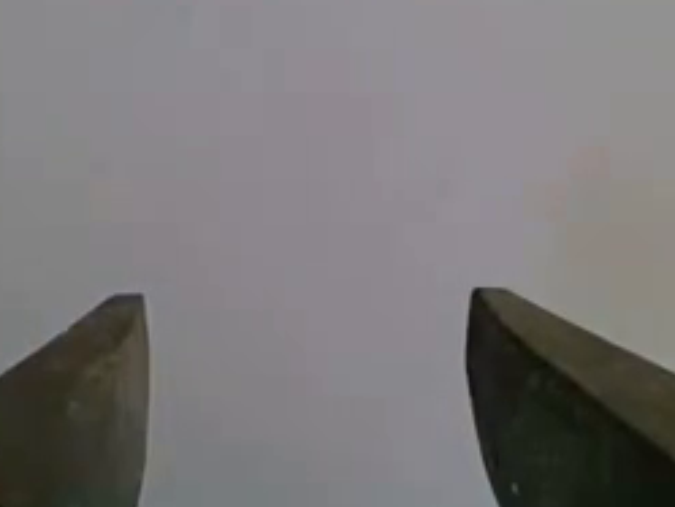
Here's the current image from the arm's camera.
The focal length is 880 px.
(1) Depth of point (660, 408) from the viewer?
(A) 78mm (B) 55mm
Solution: (A)
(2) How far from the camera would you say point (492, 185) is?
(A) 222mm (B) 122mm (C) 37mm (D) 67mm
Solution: (A)
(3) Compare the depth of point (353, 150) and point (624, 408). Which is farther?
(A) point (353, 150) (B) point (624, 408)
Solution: (A)
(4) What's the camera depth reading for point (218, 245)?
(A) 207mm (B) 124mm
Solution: (A)
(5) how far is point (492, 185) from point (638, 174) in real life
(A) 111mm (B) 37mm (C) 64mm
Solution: (B)
